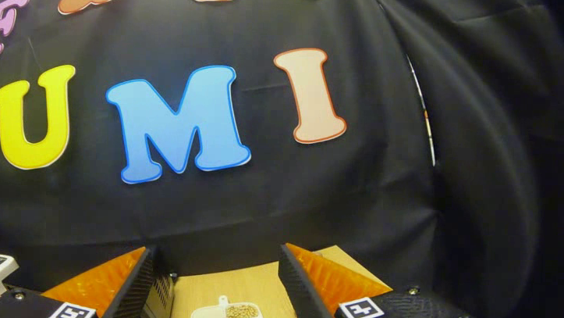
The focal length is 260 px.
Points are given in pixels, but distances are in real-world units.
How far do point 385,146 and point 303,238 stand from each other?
1.338 ft

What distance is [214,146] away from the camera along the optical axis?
591 mm

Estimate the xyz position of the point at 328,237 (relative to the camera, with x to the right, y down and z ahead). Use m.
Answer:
(0.158, 0.271, 0.738)

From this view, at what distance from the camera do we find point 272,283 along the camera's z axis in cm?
59.5

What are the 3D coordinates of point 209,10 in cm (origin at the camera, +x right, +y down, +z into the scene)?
(-17.4, -47.9, 56.7)

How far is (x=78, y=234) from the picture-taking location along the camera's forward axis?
488 mm

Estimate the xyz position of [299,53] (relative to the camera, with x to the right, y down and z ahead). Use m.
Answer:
(0.068, -0.336, 0.658)

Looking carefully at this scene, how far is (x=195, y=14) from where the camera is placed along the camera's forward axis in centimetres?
55.5

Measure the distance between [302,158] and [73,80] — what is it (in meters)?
0.68

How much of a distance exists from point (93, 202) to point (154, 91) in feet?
1.24

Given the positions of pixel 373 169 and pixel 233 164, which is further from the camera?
pixel 373 169

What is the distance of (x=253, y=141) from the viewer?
63.1 cm

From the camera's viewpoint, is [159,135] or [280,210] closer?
[159,135]

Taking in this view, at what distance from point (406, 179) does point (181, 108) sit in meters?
0.74

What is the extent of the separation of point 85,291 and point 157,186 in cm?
53.9

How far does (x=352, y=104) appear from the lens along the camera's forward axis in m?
0.71

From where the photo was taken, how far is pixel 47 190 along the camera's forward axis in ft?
1.46

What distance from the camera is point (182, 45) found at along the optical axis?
0.55m

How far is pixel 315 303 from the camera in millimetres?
88

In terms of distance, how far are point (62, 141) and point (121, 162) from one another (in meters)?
0.18

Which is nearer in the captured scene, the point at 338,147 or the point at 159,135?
the point at 159,135
